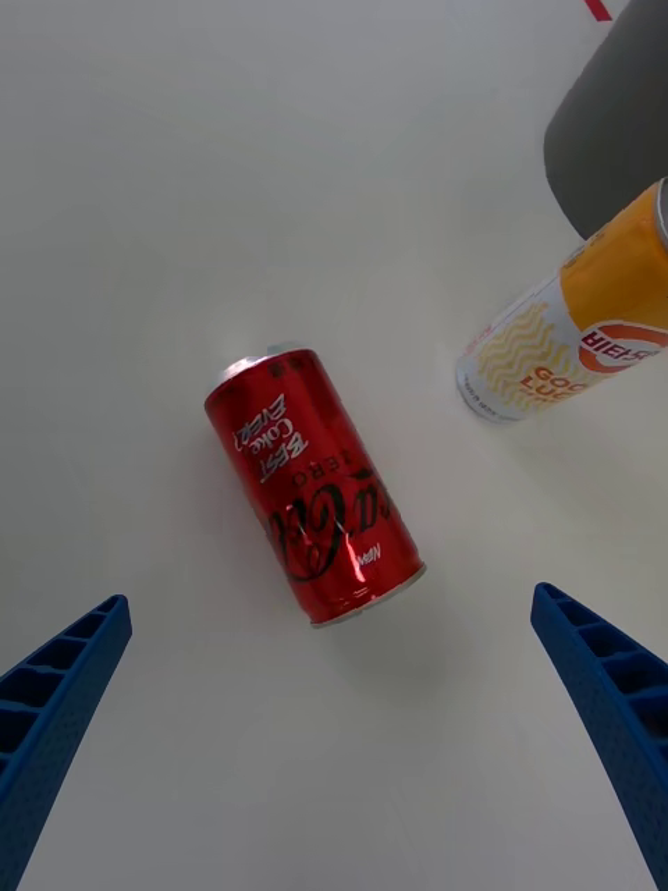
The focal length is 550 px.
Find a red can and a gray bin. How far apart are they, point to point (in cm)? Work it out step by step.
Red can: at (313, 503), depth ≈ 20.0 cm
Gray bin: at (611, 124), depth ≈ 30.9 cm
Difference in the image plane ≈ 26.4 cm
Depth difference = 30.9 - 20.0 = 10.9 cm
Distance = √(difference in the image plane² + depth difference²) = √(26.4² + 10.9²) = 28.6 cm
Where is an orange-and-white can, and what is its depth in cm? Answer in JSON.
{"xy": [571, 327], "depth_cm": 21.1}
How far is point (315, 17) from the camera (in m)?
0.336
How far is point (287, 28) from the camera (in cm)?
32.7
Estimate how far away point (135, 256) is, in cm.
26.0
